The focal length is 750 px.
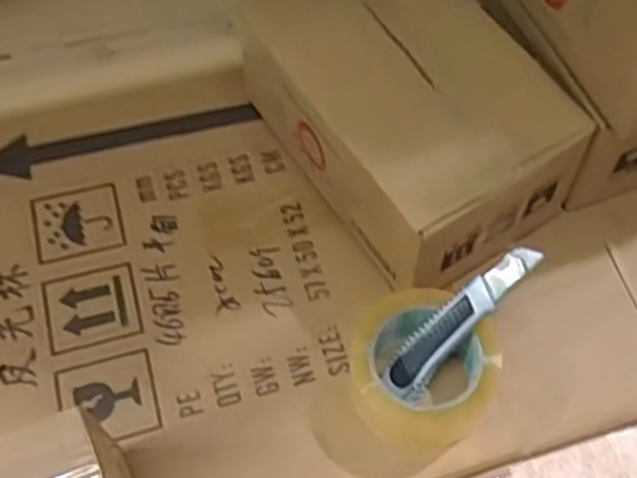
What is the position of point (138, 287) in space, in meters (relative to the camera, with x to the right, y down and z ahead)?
(-0.145, 0.040, 0.620)

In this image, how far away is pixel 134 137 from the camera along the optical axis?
70.7 centimetres

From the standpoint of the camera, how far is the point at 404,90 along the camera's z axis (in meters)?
0.581

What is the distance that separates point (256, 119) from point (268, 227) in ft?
0.392

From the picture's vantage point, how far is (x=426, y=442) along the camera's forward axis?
0.540 meters

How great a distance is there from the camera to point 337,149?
0.568 meters

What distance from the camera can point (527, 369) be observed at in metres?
0.571

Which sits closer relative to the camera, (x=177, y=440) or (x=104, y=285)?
(x=177, y=440)

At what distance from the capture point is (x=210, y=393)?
568 millimetres

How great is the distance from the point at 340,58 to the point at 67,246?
27.3 centimetres

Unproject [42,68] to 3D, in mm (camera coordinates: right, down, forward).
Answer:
(-264, -163, 756)

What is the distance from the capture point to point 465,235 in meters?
0.555

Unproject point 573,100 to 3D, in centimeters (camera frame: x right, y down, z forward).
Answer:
(19.7, -10.7, 56.8)

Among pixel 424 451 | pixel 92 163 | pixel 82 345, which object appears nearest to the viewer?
pixel 424 451

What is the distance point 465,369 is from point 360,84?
23.5cm

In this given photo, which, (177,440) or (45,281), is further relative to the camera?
(45,281)

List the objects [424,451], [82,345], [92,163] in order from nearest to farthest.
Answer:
[424,451] → [82,345] → [92,163]

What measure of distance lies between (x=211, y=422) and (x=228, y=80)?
338 millimetres

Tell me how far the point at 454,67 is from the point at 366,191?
0.125m

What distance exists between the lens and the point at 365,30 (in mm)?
607

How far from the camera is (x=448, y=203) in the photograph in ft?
1.744

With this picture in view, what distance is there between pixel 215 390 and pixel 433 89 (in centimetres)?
28.4

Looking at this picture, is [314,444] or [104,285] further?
[104,285]
